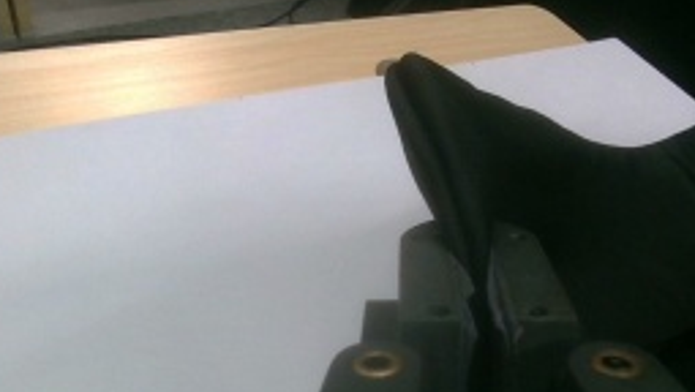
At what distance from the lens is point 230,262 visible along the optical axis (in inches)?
11.36

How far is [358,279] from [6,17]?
137.8 cm

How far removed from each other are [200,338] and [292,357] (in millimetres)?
40

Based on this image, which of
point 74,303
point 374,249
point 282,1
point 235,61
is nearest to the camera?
point 74,303

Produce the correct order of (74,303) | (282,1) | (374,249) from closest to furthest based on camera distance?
(74,303) < (374,249) < (282,1)

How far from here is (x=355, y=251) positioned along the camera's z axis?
0.31m

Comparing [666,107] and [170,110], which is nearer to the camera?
[170,110]

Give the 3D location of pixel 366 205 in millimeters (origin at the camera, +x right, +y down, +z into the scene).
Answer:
(12, 6, 336)

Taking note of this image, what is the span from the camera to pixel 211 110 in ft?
1.19

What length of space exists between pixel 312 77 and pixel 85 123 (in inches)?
6.61

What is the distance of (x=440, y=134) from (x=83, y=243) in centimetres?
21.3

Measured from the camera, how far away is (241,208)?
31.4 cm

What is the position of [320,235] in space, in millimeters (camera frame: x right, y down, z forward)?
(-13, 21, 313)

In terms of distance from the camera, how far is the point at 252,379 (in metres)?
0.25

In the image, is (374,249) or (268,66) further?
(268,66)

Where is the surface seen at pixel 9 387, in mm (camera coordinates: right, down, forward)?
(-125, 72, 228)

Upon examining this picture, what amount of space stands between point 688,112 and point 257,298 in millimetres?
428

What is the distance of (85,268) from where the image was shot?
10.66 inches

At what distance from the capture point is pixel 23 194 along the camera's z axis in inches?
11.49

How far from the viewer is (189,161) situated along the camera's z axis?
0.33 metres

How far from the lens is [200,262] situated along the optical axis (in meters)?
0.28

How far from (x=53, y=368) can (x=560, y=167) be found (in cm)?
20.3

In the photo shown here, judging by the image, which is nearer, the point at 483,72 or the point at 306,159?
the point at 306,159
